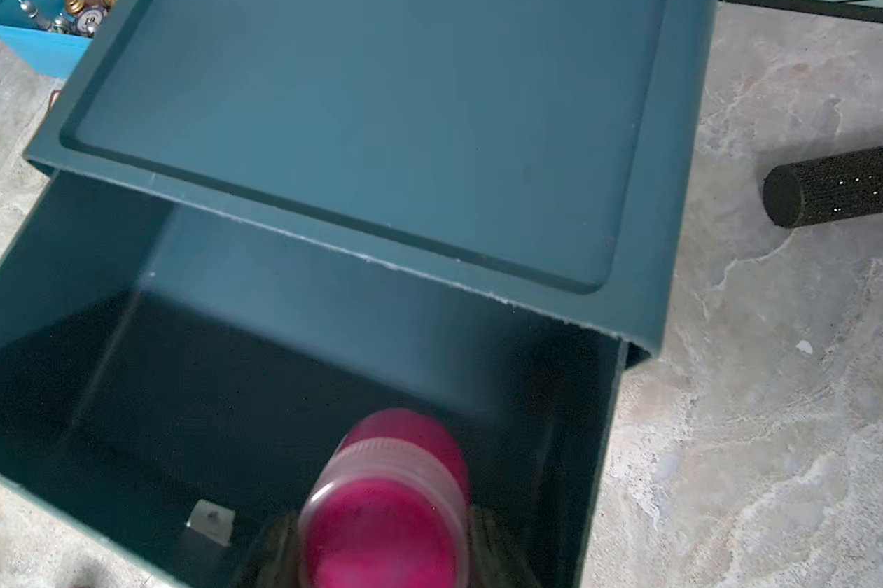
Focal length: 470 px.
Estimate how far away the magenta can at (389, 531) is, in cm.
8.4
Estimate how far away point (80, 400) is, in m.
0.19
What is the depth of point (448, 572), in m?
0.08
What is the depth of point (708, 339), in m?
0.30
